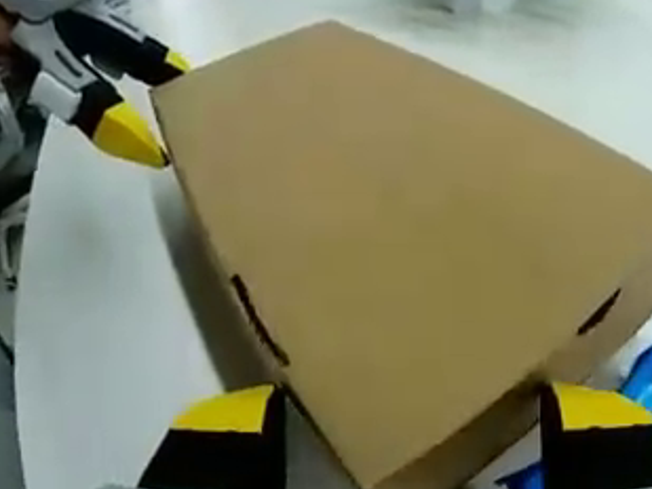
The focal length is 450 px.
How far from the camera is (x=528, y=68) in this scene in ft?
1.316

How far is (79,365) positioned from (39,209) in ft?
0.741

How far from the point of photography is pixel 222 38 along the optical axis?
0.648m

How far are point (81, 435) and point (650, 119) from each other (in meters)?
0.489

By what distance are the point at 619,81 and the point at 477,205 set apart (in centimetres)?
35.9

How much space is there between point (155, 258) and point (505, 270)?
0.824ft

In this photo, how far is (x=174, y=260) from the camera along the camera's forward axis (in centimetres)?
29.6

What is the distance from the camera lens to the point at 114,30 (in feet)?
0.882

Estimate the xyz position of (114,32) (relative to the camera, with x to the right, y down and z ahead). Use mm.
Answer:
(-159, -144, 269)

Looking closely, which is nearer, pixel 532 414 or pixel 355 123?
pixel 532 414

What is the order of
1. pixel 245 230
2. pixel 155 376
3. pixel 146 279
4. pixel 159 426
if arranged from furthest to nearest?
pixel 146 279 > pixel 155 376 > pixel 159 426 > pixel 245 230

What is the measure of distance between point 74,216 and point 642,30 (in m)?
0.722

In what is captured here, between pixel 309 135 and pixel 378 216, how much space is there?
6.8 cm

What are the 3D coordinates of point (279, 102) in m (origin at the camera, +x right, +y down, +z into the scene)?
(-0.027, -0.076, 0.231)

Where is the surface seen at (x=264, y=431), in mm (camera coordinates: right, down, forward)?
(-15, 42, 94)

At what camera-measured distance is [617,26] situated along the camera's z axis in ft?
1.529

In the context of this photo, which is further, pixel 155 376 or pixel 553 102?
pixel 553 102

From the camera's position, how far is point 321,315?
127 millimetres

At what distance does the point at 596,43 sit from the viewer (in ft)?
1.411

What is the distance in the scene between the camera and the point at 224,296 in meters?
0.265

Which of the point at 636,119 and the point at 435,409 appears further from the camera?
the point at 636,119

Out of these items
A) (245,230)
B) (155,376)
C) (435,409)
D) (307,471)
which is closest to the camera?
(435,409)

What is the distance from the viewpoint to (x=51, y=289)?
0.985ft
